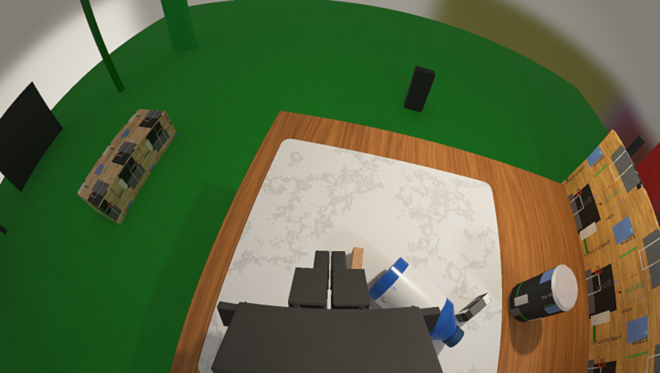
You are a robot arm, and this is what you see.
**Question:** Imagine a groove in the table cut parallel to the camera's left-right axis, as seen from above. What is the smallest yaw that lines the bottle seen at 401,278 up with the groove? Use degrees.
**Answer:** 46

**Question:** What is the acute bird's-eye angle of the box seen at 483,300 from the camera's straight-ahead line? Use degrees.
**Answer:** 61

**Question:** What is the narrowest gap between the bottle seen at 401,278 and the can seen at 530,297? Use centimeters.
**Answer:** 12.6

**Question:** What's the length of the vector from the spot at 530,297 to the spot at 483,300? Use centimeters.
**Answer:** 8.3

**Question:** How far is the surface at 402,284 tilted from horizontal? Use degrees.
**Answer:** 7

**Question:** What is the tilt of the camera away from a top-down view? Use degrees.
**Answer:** 34

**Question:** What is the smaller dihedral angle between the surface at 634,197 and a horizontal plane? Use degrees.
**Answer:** 90

